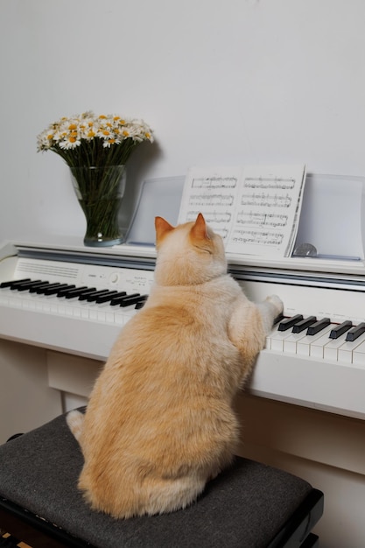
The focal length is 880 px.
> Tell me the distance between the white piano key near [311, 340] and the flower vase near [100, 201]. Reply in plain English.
They're about 0.75 m apart.
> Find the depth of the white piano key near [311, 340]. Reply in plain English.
The depth is 1.55 m.
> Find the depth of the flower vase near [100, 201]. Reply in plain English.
Somewhere near 2.10 m.
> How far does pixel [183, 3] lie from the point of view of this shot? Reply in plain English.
It's about 2.11 m away.
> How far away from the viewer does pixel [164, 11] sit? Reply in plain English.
Around 2.14 m.
